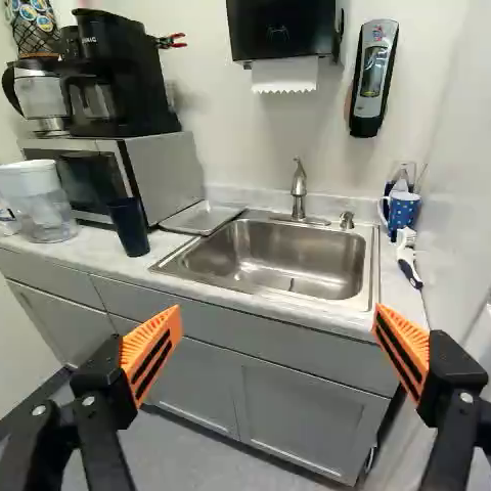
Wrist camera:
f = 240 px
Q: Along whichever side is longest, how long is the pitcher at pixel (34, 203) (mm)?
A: 260 mm.
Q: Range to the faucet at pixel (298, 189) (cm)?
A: 91.9 cm.
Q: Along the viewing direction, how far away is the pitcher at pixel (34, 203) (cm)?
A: 75.9 cm.
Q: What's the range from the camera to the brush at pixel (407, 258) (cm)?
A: 70.2 cm.
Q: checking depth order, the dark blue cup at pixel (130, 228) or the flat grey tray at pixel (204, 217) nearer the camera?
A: The dark blue cup.
